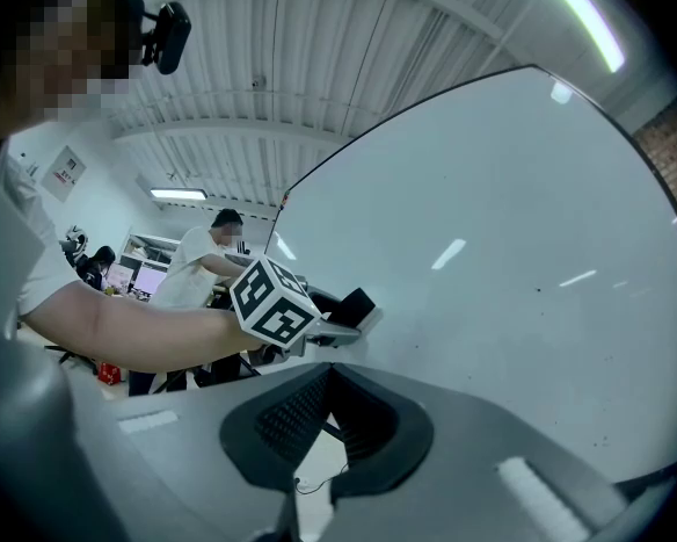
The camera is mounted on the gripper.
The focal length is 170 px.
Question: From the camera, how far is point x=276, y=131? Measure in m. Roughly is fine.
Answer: 1.83 metres.

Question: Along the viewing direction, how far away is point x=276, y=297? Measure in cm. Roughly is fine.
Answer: 16 centimetres.

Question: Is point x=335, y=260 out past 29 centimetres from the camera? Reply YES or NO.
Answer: YES.

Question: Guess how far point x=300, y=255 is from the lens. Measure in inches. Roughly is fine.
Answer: 22 inches.

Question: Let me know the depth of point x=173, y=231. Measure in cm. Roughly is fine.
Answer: 326 centimetres.

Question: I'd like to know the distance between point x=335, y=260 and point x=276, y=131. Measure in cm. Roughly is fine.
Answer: 238 centimetres.

